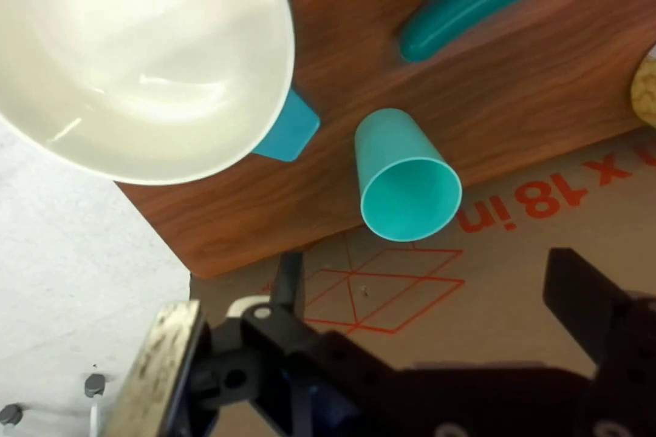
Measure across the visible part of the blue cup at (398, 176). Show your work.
True span ≈ 4.4 cm
Edge pixels: (360, 207), (435, 147)
Apparent span = √((435 − 360)² + (207 − 147)²) = 96 px
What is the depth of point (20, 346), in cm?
144.9
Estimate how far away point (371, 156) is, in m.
0.216
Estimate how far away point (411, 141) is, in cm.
21.3
